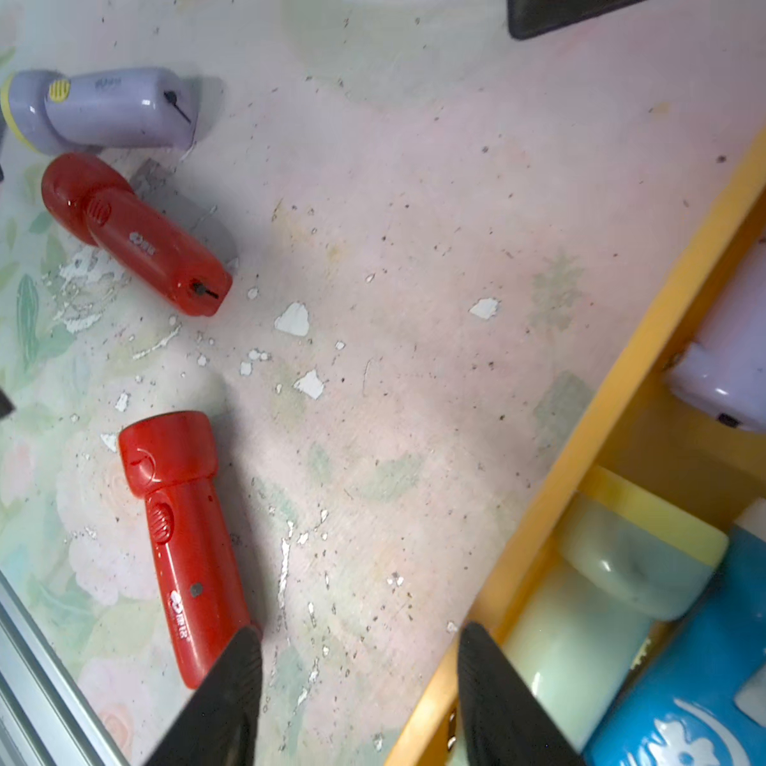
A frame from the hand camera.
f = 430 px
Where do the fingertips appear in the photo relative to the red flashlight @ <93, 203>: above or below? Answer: below
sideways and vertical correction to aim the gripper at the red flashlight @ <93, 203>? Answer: left by 14.5 cm and up by 7.1 cm
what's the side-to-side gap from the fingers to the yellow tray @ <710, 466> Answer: right by 13.8 cm
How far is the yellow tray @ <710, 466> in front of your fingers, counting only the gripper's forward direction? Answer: 7.5 cm
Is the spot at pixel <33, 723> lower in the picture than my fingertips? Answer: yes
